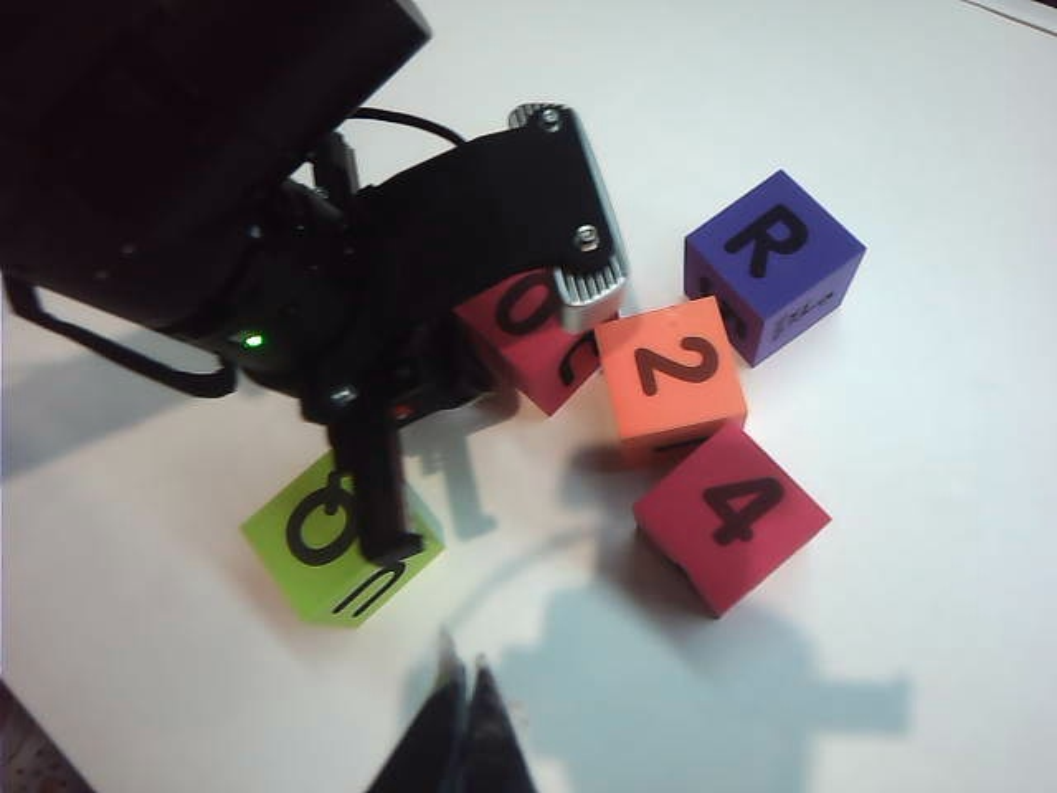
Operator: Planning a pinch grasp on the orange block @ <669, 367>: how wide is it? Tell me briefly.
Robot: It's about 0.049 m across.
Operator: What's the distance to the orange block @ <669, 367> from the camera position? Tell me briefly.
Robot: Looks like 0.295 m.
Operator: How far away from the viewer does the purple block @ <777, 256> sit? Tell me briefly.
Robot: Roughly 0.303 m.
